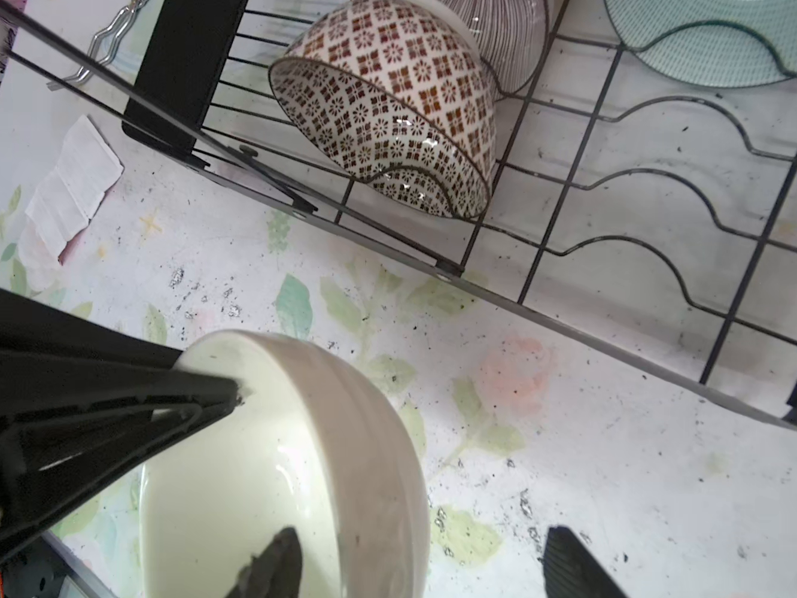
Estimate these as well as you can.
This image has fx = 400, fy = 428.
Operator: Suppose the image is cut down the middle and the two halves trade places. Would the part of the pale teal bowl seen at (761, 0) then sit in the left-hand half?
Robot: Yes.
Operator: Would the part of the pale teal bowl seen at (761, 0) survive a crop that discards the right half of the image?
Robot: No.
